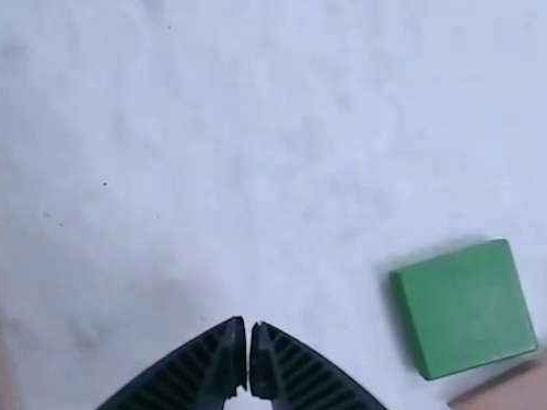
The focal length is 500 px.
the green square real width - 1.5 in
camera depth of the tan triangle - 6.4 in
